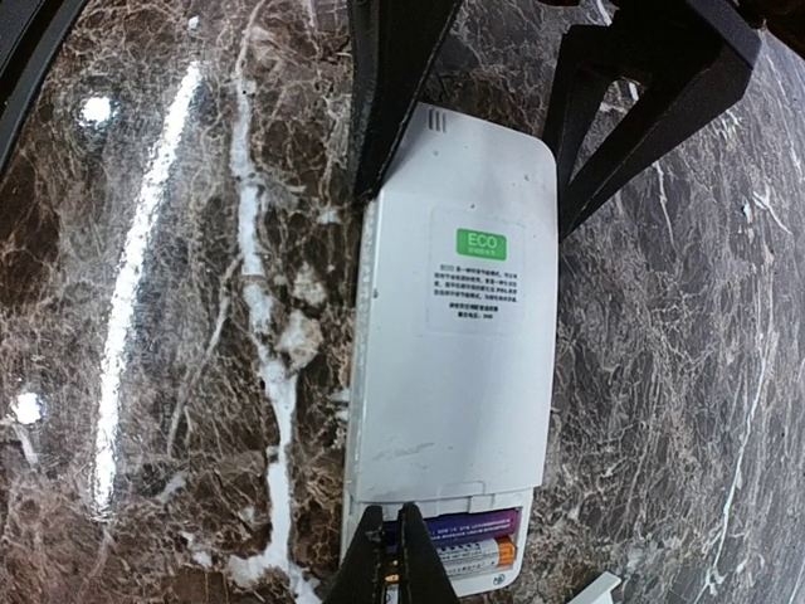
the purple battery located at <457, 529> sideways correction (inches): 0.7 to the right
